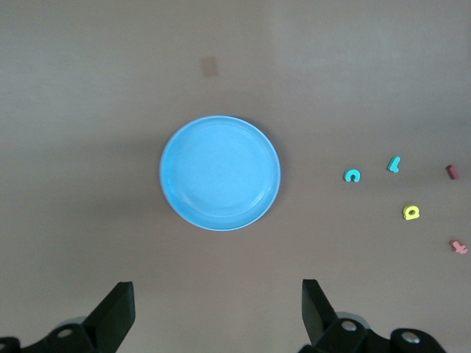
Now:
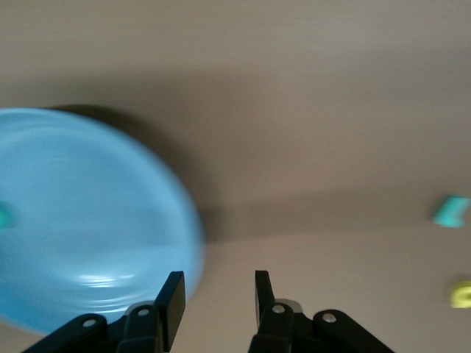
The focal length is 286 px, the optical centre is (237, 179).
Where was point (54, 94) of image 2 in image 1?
[220, 111]
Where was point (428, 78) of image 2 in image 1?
[375, 102]
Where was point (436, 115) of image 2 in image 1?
[381, 118]
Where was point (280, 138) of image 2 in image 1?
[314, 129]
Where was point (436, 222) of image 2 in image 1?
[388, 169]
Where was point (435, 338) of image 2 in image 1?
[400, 242]
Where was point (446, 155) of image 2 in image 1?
[388, 136]
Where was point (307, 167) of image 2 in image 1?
[326, 142]
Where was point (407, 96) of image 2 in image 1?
[367, 110]
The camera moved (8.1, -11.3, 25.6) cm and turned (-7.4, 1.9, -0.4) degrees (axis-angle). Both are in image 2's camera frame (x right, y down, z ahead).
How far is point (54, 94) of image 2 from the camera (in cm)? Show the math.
Match in image 1: (220, 111)
Lens distortion: small
Without the rotation = (220, 111) rotated by (7.4, -1.9, 0.4) degrees = (210, 70)
Parallax in x = 210 - 54 = 156 px
Pixels from centre = 210 - 237 = -27 px
Depth = (focal length * move right - pixels from centre * move ahead) / parallax = (286 * 8.1 - (-27) * 25.6) / 156 = (2316.6 - (-691.2)) / 156 = 3007.8 / 156 = 19.3 cm
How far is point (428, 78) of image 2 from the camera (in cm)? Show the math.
Match in image 1: (375, 102)
Lens distortion: small
Without the rotation = (375, 102) rotated by (7.4, -1.9, 0.4) degrees = (370, 63)
Parallax in x = 370 - 428 = -58 px
Pixels from centre = 370 - 237 = 133 px
Depth = (focal length * move right - pixels from centre * move ahead) / parallax = (286 * 8.1 - 133 * 25.6) / (-58) = (2316.6 - 3404.8) / (-58) = -1088.2 / (-58) = 18.8 cm
